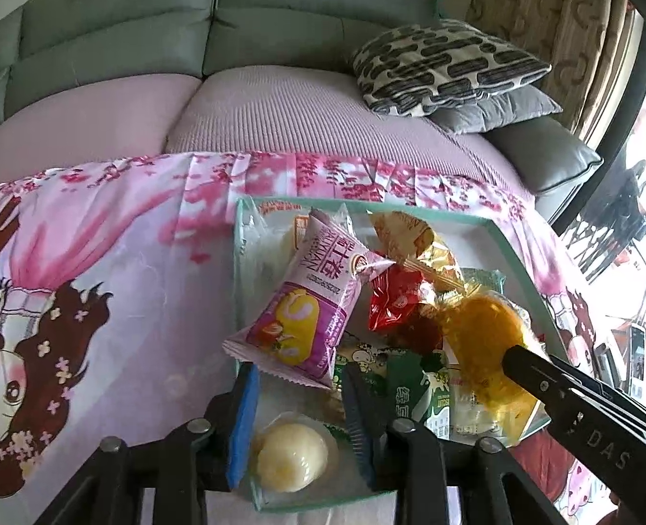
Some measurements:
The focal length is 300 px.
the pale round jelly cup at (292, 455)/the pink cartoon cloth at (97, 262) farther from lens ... the pink cartoon cloth
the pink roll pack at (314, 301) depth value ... 15.5 centimetres
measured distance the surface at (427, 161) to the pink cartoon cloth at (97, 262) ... 47.6 centimetres
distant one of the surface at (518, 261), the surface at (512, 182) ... the surface at (512, 182)
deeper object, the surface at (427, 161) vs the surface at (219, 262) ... the surface at (427, 161)
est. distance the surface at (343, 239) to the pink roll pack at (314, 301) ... 4.7 centimetres
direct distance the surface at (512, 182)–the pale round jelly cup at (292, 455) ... 68.6 centimetres
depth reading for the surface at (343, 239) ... 18.1 centimetres
